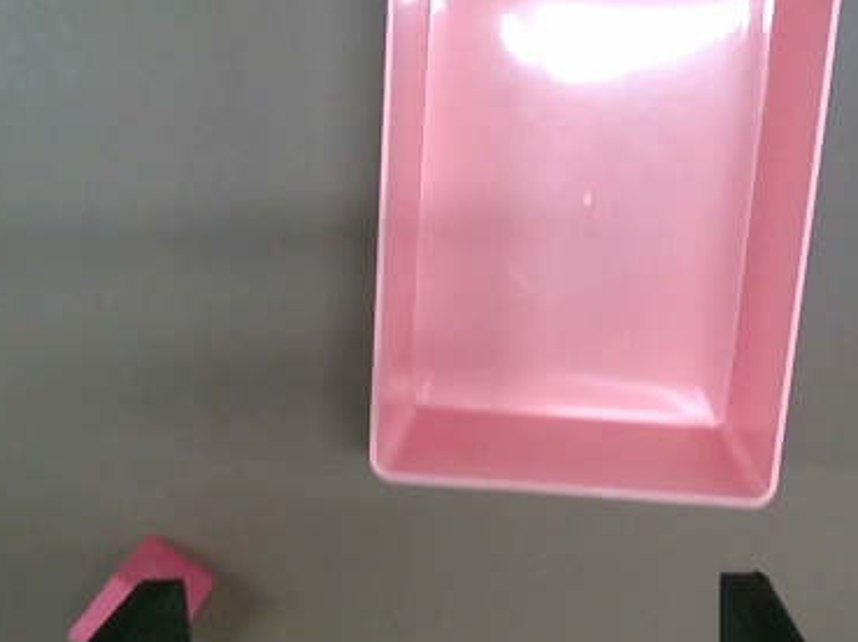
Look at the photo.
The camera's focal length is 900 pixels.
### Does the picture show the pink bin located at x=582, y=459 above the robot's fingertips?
Yes.

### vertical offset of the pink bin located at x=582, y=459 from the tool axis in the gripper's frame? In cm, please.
Shift 11.4 cm down.

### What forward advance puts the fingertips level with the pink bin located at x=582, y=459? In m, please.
Something like 0.397 m.

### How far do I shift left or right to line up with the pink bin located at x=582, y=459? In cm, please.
Should be 5.8 cm to the right.

